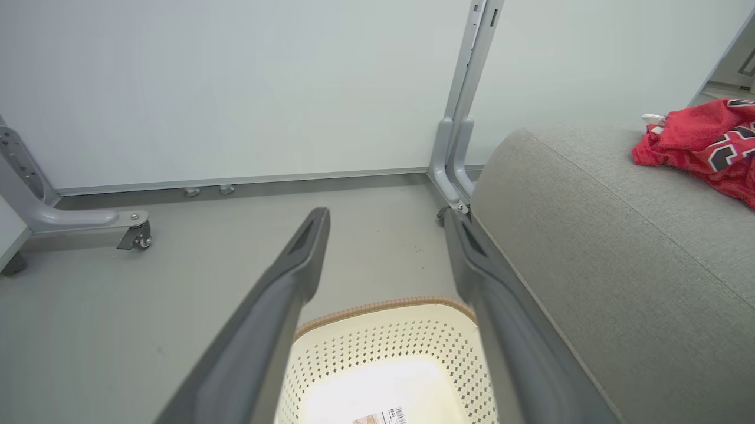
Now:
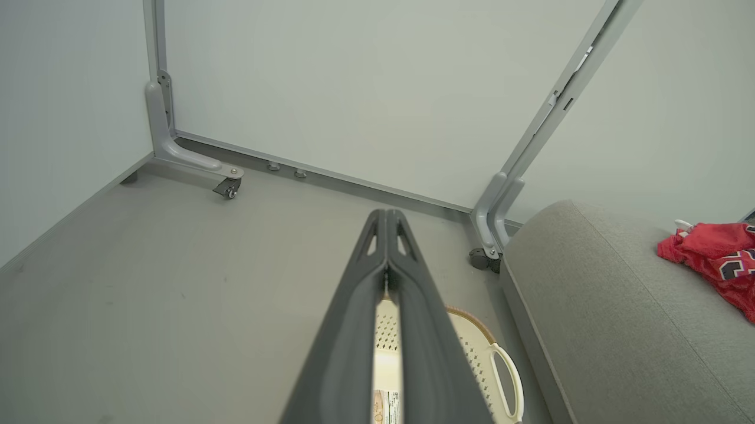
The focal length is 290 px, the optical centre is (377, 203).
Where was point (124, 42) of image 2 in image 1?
out of view
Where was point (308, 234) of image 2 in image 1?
[250, 257]
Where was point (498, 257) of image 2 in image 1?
[467, 210]
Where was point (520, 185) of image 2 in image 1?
[470, 125]
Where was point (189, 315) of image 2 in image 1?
[125, 409]
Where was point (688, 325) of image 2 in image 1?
[692, 240]
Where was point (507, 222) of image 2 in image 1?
[468, 168]
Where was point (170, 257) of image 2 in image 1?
[88, 345]
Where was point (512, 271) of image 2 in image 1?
[483, 223]
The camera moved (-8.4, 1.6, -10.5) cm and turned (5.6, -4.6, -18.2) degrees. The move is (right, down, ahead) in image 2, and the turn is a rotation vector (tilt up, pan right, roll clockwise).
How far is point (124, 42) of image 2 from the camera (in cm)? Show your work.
Same point in image 1: out of view, so can't triangulate
Estimated depth: about 50.6 cm
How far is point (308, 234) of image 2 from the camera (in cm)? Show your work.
Same point in image 1: (250, 257)
Lens distortion: small
With the camera's turn undone = (250, 257) rotated by (-5.6, 4.6, 18.2) degrees = (260, 246)
Shift in x = 260 - 308 = -48 px
Pixels from centre = 260 - 377 = -117 px
Depth = (focal length * move right - pixels from centre * move ahead) / shift = (290 * (-8.4) - (-117) * (-10.5)) / (-48) = (-2436 - 1228.5) / (-48) = -3664.5 / (-48) = 76.3 cm
